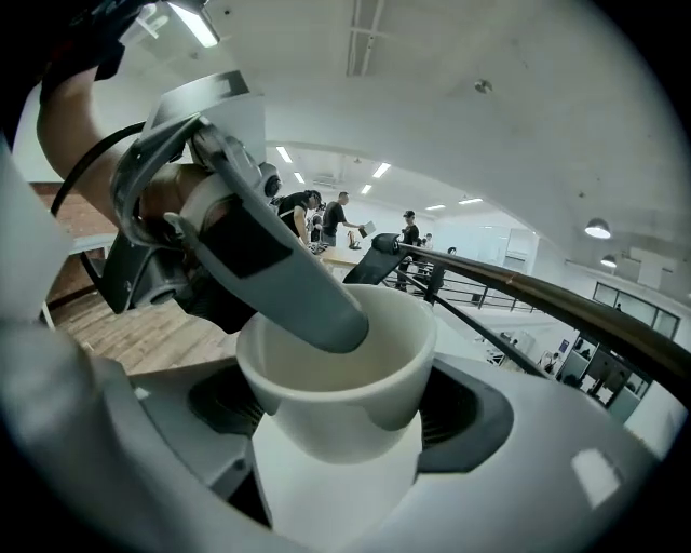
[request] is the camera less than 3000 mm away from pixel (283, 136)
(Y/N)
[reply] Y.
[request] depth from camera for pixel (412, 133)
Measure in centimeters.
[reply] 177.1 cm.
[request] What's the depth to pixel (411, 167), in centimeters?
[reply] 203.1 cm.
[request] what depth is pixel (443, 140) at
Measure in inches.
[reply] 70.2 in.
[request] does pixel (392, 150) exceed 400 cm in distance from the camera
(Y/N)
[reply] N.
